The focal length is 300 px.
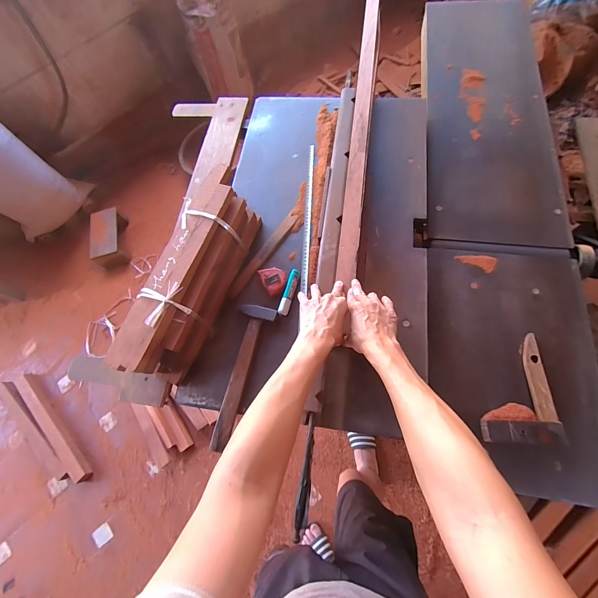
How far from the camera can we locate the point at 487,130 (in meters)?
0.825

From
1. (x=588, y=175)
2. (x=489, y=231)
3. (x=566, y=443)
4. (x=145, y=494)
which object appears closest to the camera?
(x=566, y=443)

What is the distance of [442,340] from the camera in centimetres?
63.8

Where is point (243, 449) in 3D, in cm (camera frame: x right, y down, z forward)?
(-5.6, 15.2, 30.2)

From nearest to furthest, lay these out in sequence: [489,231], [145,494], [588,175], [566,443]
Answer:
[566,443] < [489,231] < [588,175] < [145,494]

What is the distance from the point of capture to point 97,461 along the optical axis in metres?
1.276

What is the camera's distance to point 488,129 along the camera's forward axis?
82.6 centimetres

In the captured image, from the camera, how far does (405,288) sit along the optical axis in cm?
64.5

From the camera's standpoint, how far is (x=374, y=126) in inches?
32.31

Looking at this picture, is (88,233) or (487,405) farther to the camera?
(88,233)

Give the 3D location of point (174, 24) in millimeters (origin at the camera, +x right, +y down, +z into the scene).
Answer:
(-677, -1491, 1624)

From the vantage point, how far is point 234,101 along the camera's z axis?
35.93 inches

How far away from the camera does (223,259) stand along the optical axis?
63.9cm

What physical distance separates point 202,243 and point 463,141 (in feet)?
2.480

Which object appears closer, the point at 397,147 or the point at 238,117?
the point at 397,147

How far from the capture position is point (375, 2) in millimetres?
942

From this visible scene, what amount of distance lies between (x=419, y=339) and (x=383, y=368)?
0.717 ft

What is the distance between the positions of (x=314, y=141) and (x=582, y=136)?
0.772m

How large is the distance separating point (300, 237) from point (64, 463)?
1423 mm

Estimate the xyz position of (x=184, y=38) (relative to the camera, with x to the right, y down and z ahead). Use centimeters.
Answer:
(-64.2, -146.4, 167.8)

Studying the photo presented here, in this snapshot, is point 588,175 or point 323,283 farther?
point 588,175

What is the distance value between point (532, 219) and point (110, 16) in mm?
2144

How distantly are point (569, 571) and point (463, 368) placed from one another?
1075mm
